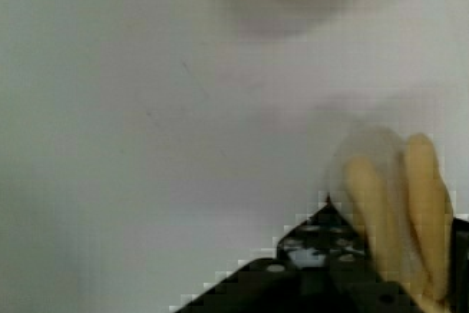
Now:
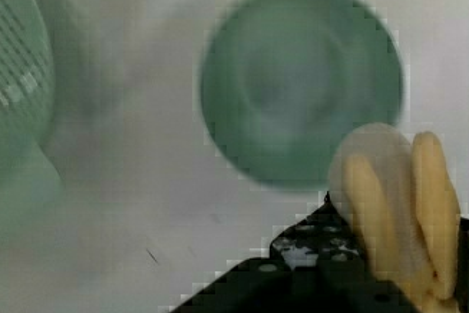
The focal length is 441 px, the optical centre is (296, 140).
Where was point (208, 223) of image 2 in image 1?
out of view
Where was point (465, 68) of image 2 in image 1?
out of view
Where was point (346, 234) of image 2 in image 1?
on the gripper
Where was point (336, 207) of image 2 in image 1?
on the gripper
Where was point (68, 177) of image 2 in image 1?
out of view
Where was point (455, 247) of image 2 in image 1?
on the gripper
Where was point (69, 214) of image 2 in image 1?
out of view
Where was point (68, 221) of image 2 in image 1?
out of view
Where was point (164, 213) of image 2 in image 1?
out of view
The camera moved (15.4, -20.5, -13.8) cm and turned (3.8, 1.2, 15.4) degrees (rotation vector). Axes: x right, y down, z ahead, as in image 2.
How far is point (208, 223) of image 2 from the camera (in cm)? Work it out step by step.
Match in image 1: out of view, so can't triangulate
Depth by eye ≈ 32.8 cm
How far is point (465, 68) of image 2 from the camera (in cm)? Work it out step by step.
Match in image 1: out of view, so can't triangulate
Depth by eye ≈ 34.0 cm
